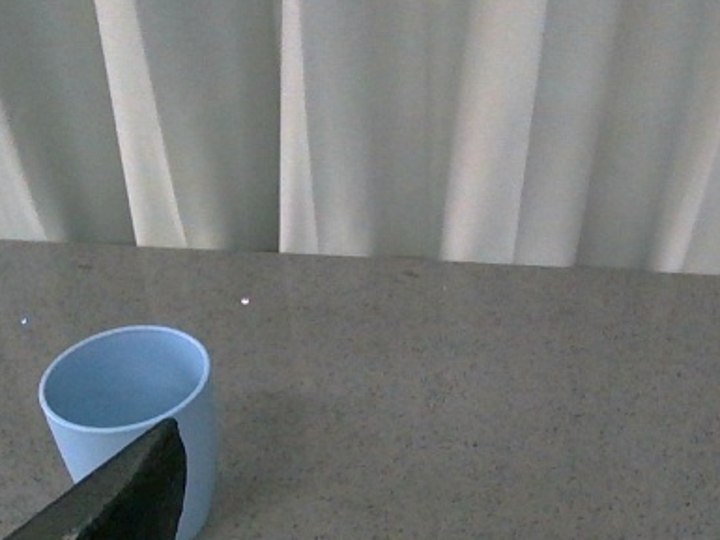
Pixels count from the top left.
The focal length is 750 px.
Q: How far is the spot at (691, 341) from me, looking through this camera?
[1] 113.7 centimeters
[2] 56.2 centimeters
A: 2
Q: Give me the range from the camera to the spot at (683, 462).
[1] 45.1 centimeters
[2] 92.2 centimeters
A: 1
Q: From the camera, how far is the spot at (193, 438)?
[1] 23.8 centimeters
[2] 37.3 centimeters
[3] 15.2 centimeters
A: 2
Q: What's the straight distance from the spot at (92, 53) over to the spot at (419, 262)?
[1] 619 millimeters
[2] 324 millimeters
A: 2
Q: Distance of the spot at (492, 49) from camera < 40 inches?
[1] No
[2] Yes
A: 2
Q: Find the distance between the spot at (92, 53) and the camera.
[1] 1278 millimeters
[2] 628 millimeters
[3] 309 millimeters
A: 2
